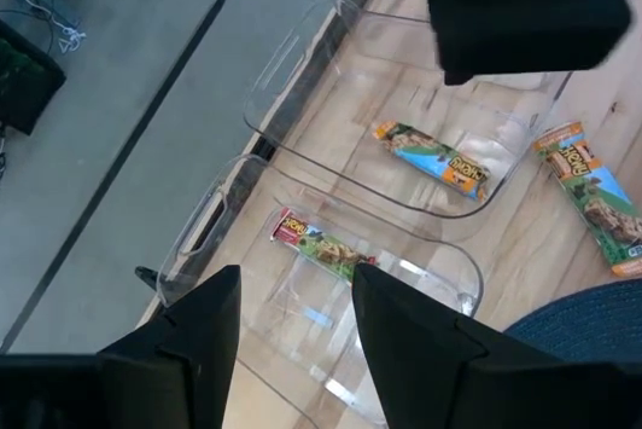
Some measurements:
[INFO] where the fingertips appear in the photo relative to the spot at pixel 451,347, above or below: above
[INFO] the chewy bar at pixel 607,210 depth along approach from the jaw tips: 20.7 cm
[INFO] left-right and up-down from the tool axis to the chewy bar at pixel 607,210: 27.4 cm right and 5.0 cm down
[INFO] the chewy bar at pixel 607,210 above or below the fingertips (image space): above
